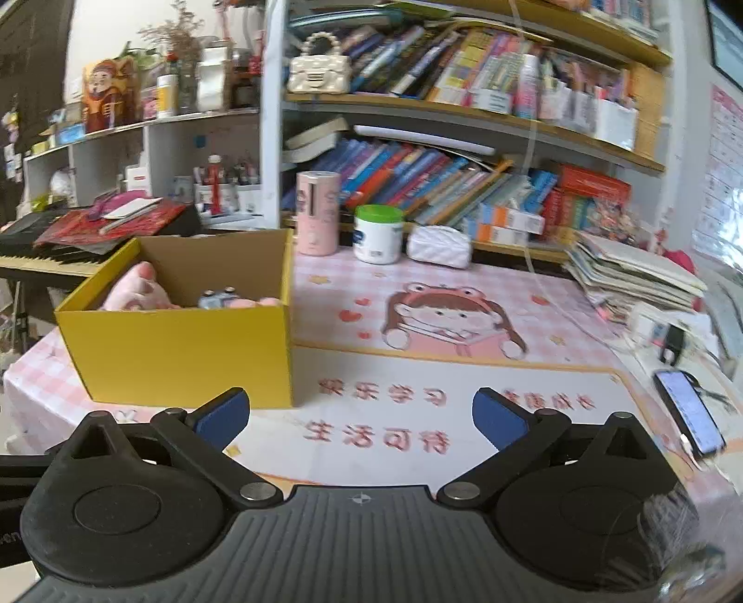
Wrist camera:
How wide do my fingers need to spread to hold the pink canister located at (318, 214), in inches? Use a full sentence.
For the pink canister located at (318, 214), the width is 3.4 in.

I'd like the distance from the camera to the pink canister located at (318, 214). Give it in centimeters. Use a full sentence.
In camera coordinates, the pink canister located at (318, 214) has a depth of 65.4 cm.

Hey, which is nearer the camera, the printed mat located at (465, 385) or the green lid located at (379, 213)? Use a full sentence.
Comparing the printed mat located at (465, 385) and the green lid located at (379, 213), the smaller distance from the camera belongs to the printed mat.

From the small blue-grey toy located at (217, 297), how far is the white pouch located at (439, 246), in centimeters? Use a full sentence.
The actual distance between the small blue-grey toy located at (217, 297) and the white pouch located at (439, 246) is close to 42.9 cm.

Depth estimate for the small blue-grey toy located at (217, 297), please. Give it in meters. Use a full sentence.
The small blue-grey toy located at (217, 297) is at a depth of 0.439 m.

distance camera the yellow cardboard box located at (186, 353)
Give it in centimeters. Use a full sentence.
The camera sees the yellow cardboard box located at (186, 353) at a depth of 28.3 cm.

